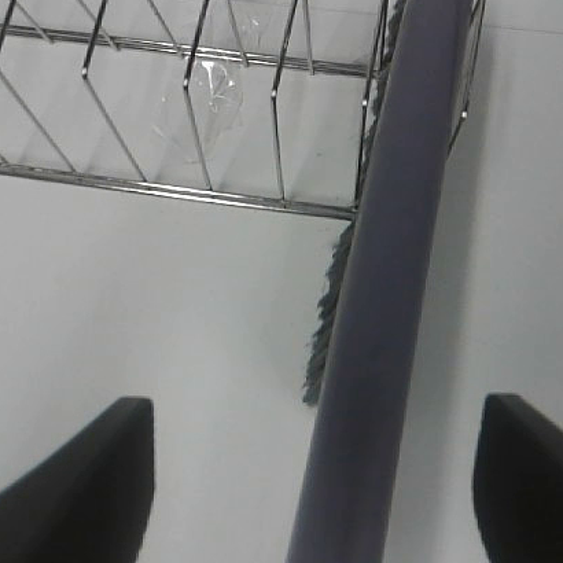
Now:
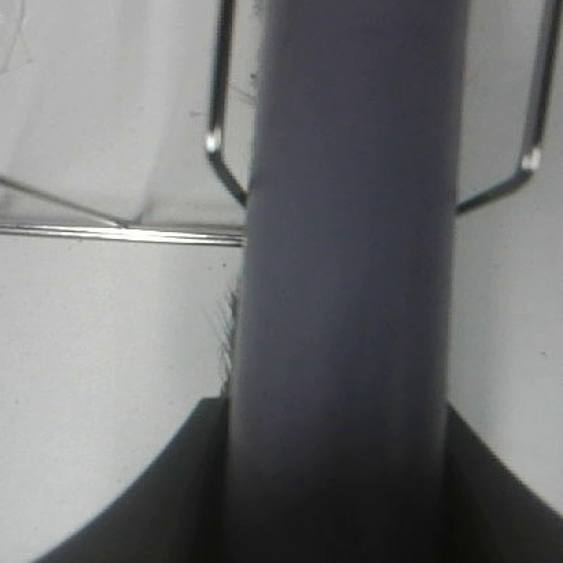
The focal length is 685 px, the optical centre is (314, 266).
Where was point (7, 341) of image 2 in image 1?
[210, 257]
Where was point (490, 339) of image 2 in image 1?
[467, 277]
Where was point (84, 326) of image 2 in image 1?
[251, 253]
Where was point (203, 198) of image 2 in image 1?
[320, 195]
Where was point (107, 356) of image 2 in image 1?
[262, 269]
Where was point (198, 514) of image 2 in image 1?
on the gripper
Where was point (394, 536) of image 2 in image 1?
moved
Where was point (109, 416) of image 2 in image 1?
[258, 300]
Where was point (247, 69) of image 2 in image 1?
[349, 136]
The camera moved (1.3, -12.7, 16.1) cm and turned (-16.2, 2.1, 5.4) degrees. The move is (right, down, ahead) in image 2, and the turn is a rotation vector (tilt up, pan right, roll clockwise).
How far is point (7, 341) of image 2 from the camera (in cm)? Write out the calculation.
Match in image 1: (210, 257)
Lens distortion: small
Without the rotation = (210, 257) rotated by (16.2, -2.1, -5.4) degrees = (169, 69)
Shift in y = 69 - 341 = -272 px
Pixels from centre = 69 - 266 = -197 px
Depth = (focal length * move down - pixels from centre * move ahead) / shift = (685 * (-12.7) - (-197) * 16.1) / (-272) = (-8699.5 - (-3171.7)) / (-272) = -5527.8 / (-272) = 20.3 cm
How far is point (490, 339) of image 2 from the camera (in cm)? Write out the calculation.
Match in image 1: (467, 277)
Lens distortion: small
Without the rotation = (467, 277) rotated by (16.2, -2.1, -5.4) degrees = (437, 66)
Shift in y = 66 - 339 = -273 px
Pixels from centre = 66 - 266 = -200 px
Depth = (focal length * move down - pixels from centre * move ahead) / shift = (685 * (-12.7) - (-200) * 16.1) / (-273) = (-8699.5 - (-3220)) / (-273) = -5479.5 / (-273) = 20.1 cm
